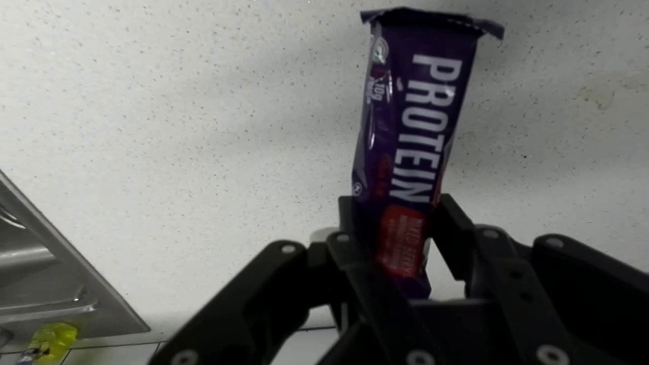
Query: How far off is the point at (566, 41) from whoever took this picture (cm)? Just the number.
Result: 31.6
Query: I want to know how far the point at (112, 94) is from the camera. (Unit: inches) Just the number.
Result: 15.0
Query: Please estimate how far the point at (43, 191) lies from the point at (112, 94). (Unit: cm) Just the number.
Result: 20.0
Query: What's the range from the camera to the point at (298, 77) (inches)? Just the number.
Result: 14.0
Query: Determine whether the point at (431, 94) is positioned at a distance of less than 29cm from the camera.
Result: Yes
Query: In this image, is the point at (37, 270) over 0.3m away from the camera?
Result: Yes
